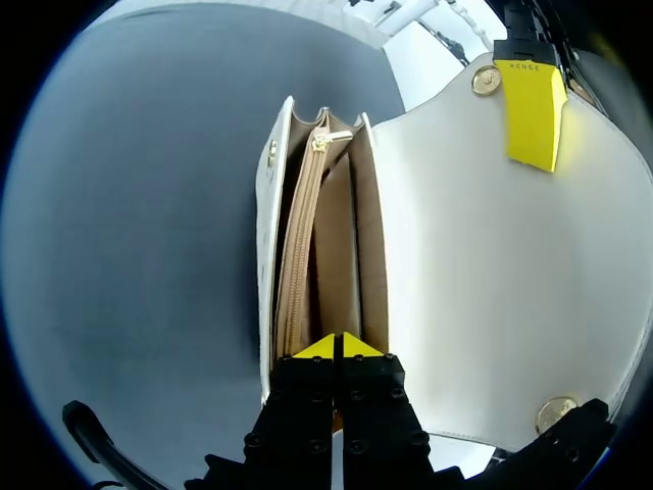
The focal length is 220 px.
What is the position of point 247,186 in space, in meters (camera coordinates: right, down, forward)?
(-0.090, -0.068, 0.196)

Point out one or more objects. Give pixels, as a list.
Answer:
- zipped pocket (297,277)

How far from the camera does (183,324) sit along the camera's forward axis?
0.150m

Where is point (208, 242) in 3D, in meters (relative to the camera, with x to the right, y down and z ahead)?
(-0.117, -0.010, 0.172)

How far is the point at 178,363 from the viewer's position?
0.457 ft

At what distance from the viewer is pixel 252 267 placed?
0.192 m

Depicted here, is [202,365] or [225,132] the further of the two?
[225,132]

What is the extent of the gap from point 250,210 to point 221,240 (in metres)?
0.040

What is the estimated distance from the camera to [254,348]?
183 millimetres

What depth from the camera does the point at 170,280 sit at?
0.149 meters

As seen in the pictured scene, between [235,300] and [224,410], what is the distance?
120 mm

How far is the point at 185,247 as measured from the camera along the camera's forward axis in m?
0.159

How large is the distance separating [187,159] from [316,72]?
25.1 cm

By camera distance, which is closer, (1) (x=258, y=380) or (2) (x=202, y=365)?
(2) (x=202, y=365)

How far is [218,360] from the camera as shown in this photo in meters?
0.162

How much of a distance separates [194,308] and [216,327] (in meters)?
0.027

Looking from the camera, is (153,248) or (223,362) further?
(223,362)

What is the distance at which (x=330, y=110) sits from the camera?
26.6 cm
